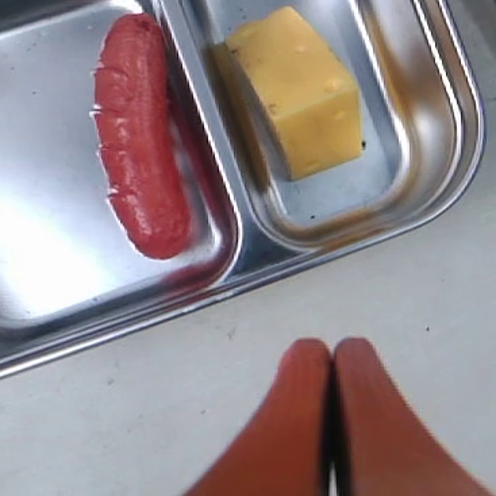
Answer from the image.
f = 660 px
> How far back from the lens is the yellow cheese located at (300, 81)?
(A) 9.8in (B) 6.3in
(A) 9.8in
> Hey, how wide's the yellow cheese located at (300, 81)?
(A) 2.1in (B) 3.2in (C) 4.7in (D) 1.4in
(D) 1.4in
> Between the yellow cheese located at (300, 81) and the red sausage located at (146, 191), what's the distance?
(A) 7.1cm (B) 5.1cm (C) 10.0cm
(A) 7.1cm
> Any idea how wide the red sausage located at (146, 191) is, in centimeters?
2.6cm
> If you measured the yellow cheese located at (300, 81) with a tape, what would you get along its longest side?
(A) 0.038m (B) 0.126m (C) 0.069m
(C) 0.069m
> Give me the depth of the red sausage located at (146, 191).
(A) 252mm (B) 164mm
(A) 252mm
